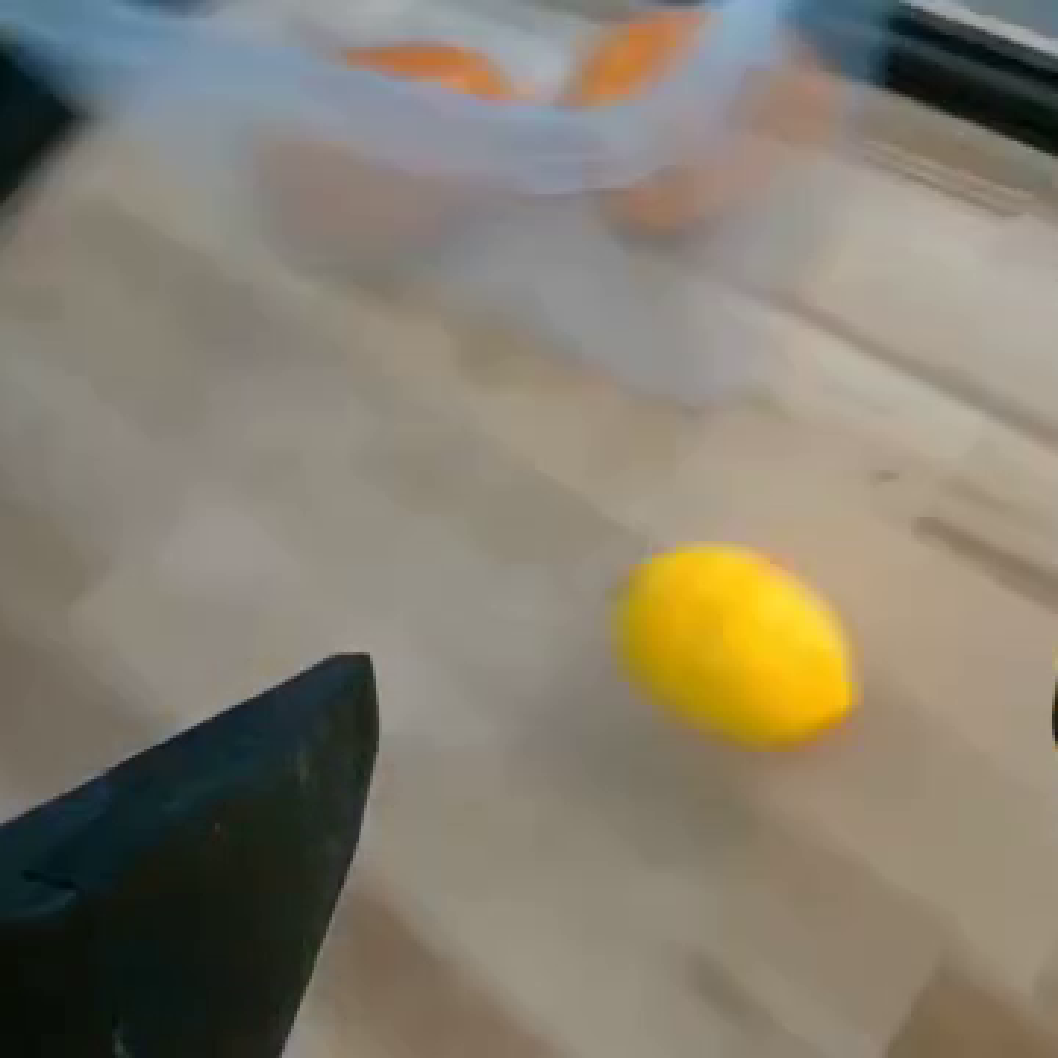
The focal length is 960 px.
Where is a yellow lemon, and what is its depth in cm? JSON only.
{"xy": [730, 636], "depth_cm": 24.6}
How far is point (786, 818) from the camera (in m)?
0.27
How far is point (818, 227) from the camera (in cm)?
32.9
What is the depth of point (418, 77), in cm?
31.9
